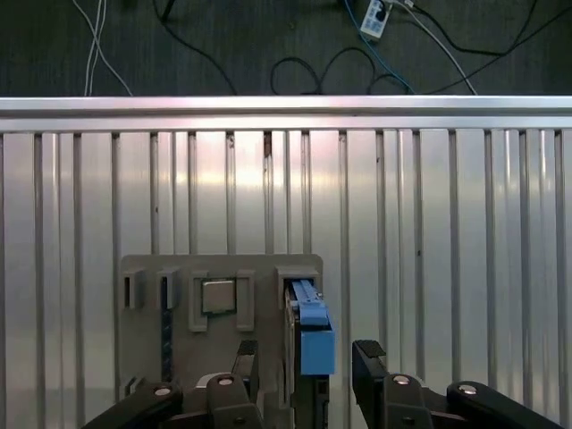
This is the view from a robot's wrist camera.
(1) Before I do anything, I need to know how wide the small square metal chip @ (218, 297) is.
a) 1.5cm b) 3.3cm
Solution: b) 3.3cm
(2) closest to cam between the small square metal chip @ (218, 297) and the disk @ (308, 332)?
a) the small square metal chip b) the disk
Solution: b) the disk
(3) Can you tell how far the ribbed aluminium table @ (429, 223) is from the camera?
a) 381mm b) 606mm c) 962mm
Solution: a) 381mm
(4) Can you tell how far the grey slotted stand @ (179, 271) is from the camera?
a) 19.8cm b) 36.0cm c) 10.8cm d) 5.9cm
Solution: b) 36.0cm
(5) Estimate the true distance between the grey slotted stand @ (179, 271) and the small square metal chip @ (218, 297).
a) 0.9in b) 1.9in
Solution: b) 1.9in
